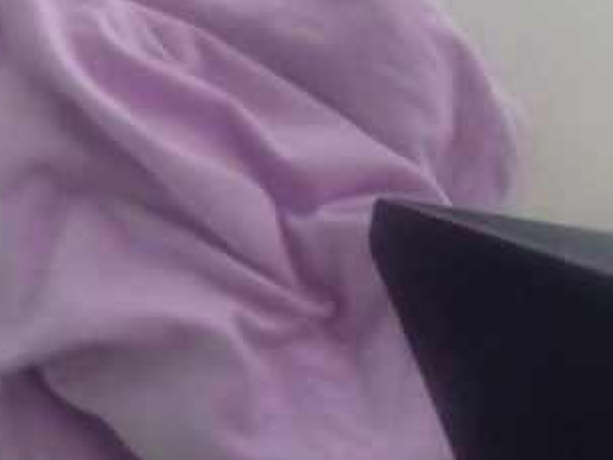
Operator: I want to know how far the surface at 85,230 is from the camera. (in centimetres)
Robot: Around 14.7 centimetres
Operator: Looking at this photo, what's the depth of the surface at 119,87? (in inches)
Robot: Around 6.2 inches
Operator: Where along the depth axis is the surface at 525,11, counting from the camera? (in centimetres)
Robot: Around 25.5 centimetres
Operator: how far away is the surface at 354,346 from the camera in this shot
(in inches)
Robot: Around 6.0 inches
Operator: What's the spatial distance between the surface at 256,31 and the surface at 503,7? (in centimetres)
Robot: Around 12.0 centimetres
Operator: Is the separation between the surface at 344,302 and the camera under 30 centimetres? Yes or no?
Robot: Yes
